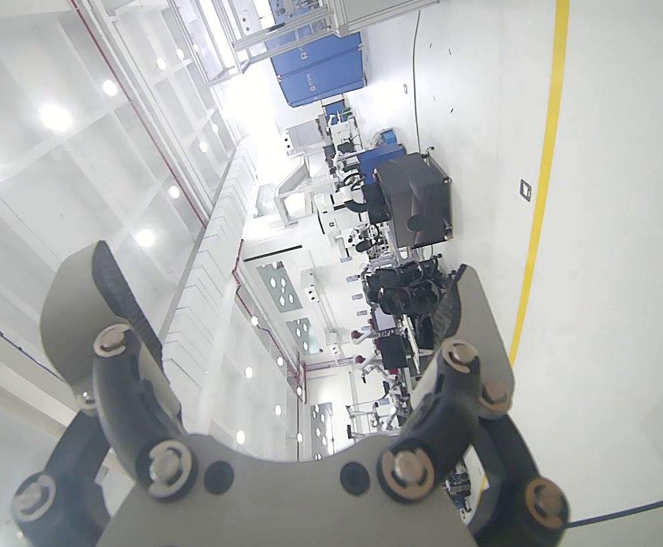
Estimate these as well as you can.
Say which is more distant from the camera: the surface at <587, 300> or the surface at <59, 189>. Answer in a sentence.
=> That's the surface at <59, 189>.
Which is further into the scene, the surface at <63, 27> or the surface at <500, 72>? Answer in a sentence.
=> That would be the surface at <63, 27>.
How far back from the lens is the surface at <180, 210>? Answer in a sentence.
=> The depth is 5.91 m.
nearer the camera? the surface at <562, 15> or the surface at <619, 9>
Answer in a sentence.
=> The surface at <619, 9> is the nearer one.
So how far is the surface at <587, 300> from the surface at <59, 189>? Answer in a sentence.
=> I'd say 5.17 m.
